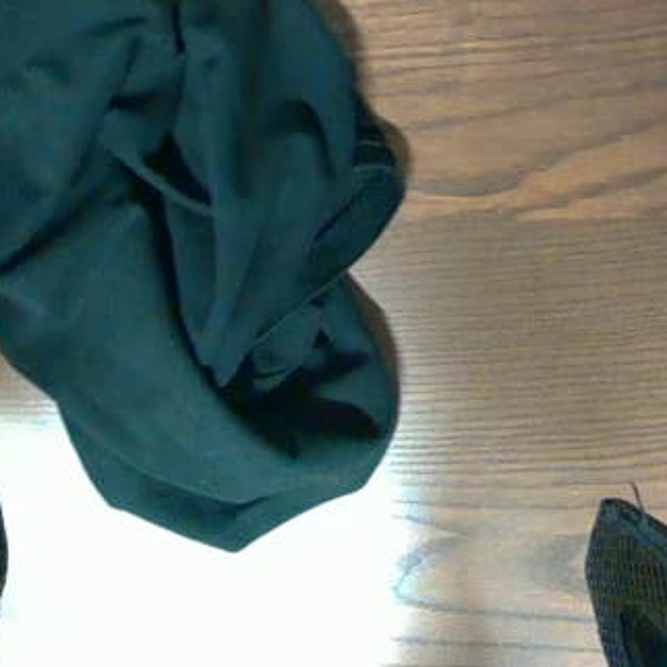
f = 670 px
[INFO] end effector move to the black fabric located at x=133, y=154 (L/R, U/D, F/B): Left by 8cm, up by 0cm, forward by 24cm.
